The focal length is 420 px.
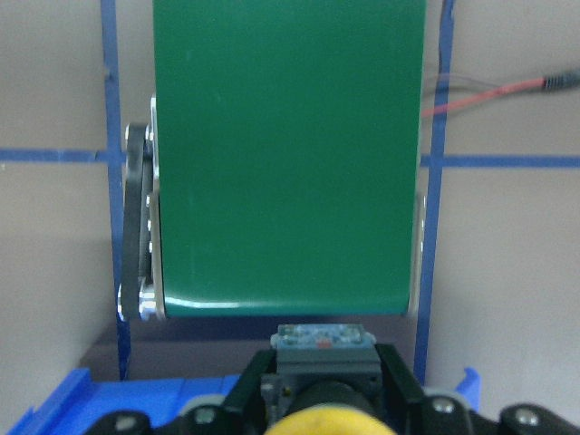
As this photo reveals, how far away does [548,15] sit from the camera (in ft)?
1.000

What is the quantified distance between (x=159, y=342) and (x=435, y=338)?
0.728ft

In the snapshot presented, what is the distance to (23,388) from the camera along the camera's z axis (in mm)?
333

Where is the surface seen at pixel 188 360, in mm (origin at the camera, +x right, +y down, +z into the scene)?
(-83, 114, 336)

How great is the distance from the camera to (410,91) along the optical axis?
9.32 inches

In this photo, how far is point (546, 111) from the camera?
31.6 cm

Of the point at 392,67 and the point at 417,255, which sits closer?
the point at 392,67

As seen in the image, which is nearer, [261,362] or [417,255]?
[261,362]

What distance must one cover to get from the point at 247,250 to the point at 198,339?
12.3cm

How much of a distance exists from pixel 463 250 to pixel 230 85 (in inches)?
8.63

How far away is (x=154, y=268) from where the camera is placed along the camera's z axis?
0.250 meters

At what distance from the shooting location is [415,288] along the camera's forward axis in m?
0.259

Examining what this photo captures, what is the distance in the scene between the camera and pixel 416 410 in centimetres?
11.1

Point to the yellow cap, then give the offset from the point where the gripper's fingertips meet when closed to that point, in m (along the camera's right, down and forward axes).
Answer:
(330, 422), offset (-0.001, -0.003, -0.047)

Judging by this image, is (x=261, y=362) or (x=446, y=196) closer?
(x=261, y=362)

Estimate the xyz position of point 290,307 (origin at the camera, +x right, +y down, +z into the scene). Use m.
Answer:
(-0.001, 0.055, 0.259)

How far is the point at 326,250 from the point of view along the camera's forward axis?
0.829ft

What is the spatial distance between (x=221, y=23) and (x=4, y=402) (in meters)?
0.336
